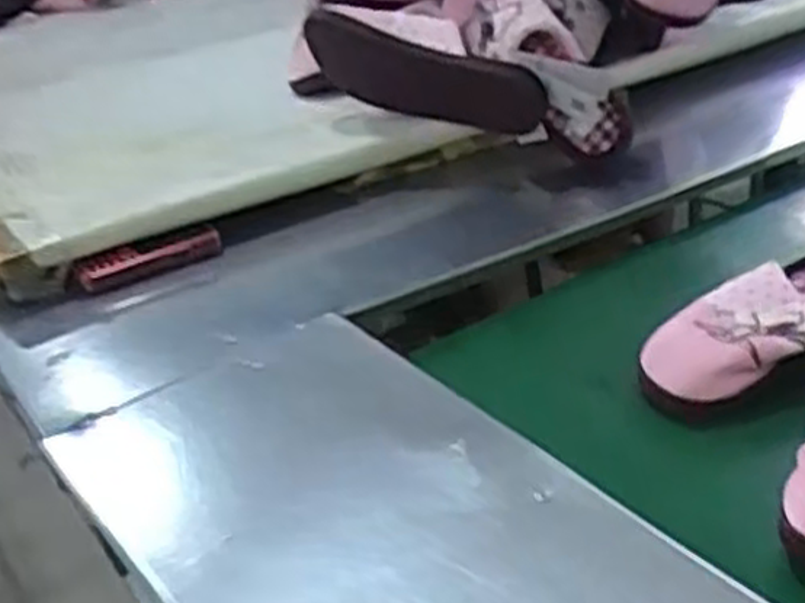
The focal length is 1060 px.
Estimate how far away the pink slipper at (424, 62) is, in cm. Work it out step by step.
Opposite edges: (303, 39), (546, 90)
True size across the line of sight ≈ 25.8 cm
Size in pixels = √((546 − 303)² + (90 − 39)²) = 248 px
Depth = focal length × true size ÷ size in pixels = 1060 × 25.8 ÷ 248 = 110.3 cm
